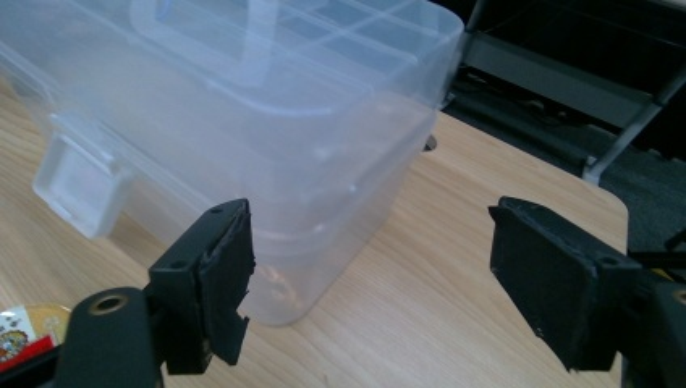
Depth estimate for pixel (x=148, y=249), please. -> 27.2 cm.
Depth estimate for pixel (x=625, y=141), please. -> 139.9 cm.
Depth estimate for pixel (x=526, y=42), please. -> 166.6 cm.
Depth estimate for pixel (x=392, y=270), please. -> 29.8 cm.
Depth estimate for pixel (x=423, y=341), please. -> 25.9 cm.
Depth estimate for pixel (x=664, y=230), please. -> 141.3 cm.
